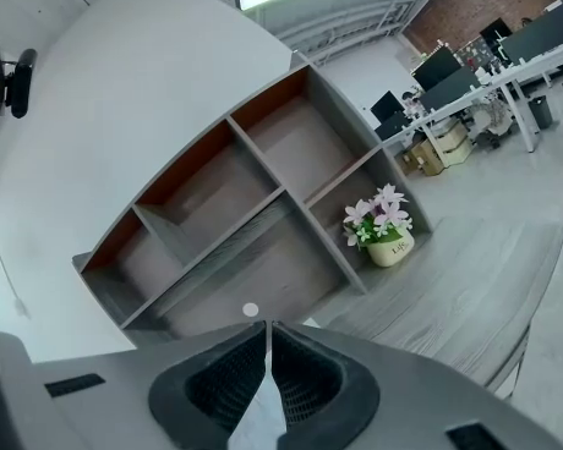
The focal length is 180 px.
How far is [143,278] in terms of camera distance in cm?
51.8

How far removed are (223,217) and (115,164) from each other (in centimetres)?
44.2

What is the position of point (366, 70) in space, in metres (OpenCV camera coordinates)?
(1.848, -3.332, 3.145)

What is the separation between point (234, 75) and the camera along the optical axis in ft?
1.650

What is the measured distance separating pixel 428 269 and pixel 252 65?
77.6cm

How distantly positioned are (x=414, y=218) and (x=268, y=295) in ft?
1.612

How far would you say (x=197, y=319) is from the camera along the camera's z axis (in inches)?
21.19

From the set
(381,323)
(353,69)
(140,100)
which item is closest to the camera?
(381,323)

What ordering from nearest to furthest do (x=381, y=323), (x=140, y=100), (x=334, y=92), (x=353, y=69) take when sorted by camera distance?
(x=381, y=323), (x=334, y=92), (x=140, y=100), (x=353, y=69)

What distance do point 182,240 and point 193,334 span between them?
1.114 feet

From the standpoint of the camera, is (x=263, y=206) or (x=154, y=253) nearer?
(x=263, y=206)

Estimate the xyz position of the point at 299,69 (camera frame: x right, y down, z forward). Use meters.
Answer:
(0.048, -0.393, 0.388)

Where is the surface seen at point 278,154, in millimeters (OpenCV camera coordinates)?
(-8, -208, 529)

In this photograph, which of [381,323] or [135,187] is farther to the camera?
[135,187]

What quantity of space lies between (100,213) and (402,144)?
448.0 cm

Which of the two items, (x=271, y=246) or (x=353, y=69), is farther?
(x=353, y=69)

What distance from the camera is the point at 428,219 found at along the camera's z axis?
1.440 ft

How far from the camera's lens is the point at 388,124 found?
104.62 inches

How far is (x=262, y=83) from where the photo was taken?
0.512 metres

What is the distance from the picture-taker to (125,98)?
0.472 m

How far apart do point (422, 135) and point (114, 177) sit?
12.282ft

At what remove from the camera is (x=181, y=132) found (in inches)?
19.81

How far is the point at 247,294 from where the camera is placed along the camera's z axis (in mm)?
547
